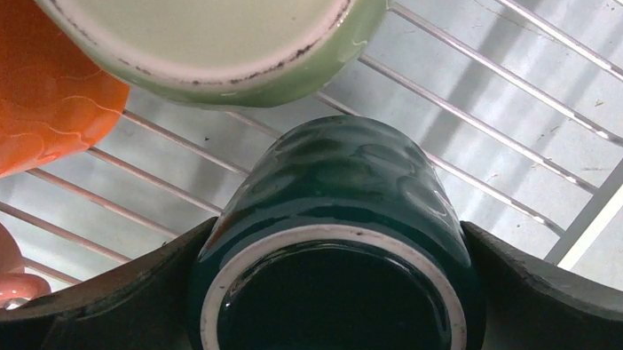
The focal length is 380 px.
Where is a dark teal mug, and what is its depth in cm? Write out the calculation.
Pixel: (336, 300)
Opposite edges: (199, 256), (469, 256)
Span in pixels = 469 − 199 = 270 px
Real span ≈ 6.8 cm
Distance = focal length × real span ÷ span in pixels = 380 × 6.8 ÷ 270 = 9.6 cm
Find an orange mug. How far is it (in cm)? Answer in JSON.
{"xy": [46, 100], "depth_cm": 11.9}
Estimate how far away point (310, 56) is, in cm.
7.7
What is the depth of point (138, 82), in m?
0.080
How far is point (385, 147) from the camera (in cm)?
13.1
